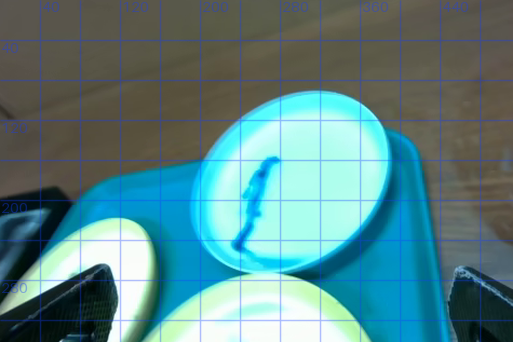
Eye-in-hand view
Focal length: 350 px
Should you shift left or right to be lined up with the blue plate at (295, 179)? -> right
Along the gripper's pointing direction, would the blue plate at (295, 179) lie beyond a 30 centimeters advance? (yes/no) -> no
